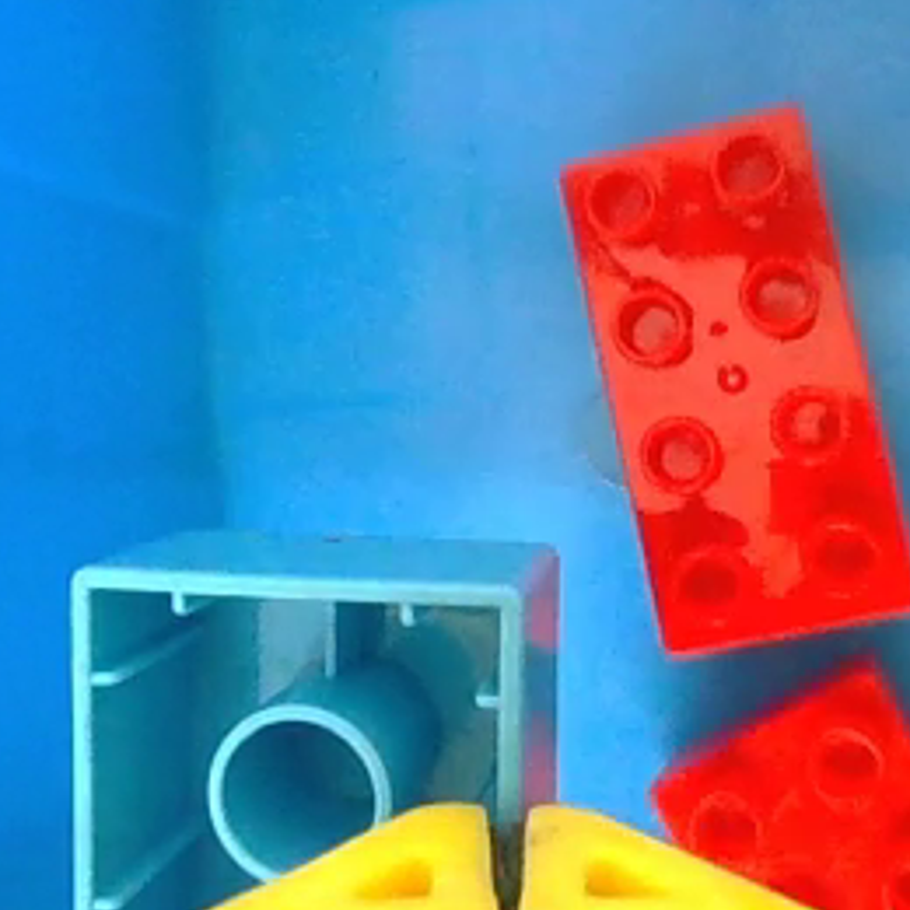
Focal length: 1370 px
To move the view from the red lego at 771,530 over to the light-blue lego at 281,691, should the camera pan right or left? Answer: left
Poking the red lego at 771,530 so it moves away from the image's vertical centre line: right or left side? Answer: left
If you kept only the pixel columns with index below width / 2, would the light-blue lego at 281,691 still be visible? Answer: yes
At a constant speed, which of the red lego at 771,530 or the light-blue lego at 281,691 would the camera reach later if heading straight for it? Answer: the red lego
